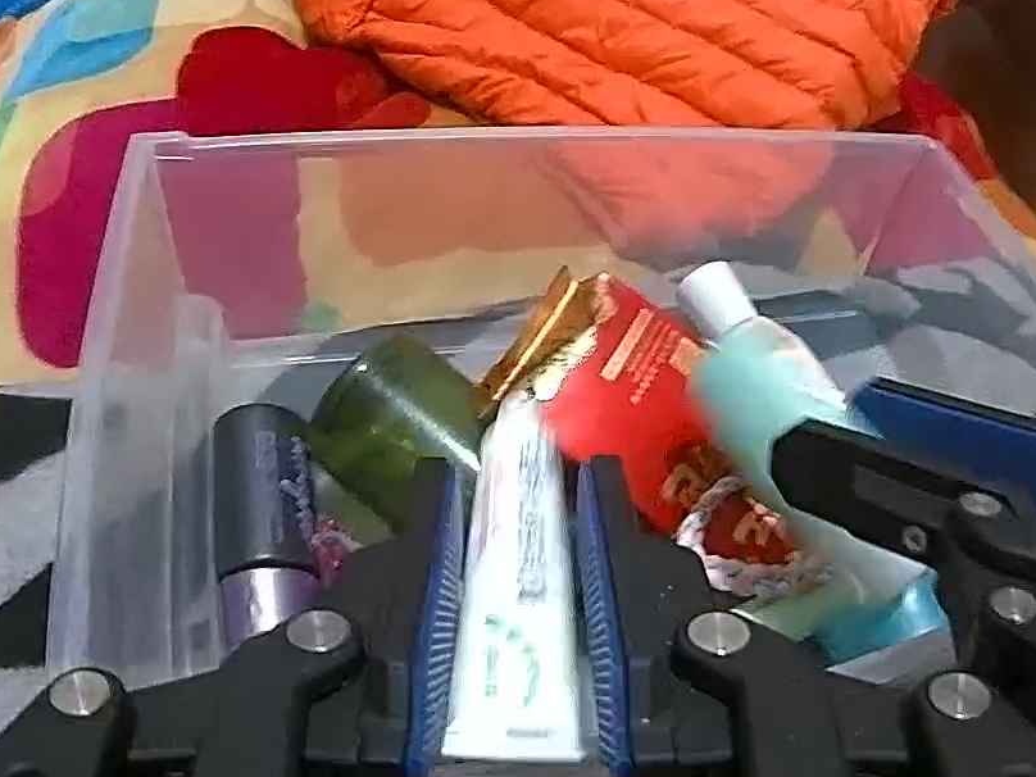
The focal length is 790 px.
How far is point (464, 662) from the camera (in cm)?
8.7
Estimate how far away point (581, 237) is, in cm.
23.7
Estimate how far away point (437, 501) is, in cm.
10.7
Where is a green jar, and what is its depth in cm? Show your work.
Position in the image: (401, 407)
Opposite edges: (345, 486), (459, 372)
Span in the image = sqrt((459 - 345)^2 + (486 - 372)^2) = 161 px
Physical span ≈ 3.8 cm
Depth = focal length * physical span / span in the image = 790 * 3.8 / 161 = 18.6 cm
